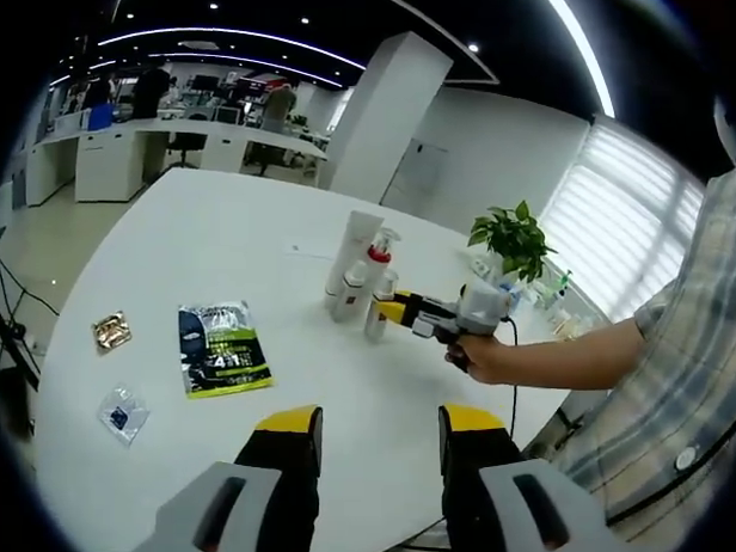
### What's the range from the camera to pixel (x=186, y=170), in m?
~0.722 m

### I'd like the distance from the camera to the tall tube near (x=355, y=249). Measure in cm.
~40.1 cm

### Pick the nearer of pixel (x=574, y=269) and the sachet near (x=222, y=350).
The sachet near (x=222, y=350)

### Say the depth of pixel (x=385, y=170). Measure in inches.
~111.4 in

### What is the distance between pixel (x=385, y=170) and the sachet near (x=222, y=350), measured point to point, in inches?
~114.8 in

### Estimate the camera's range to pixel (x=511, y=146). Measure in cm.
~221.1 cm

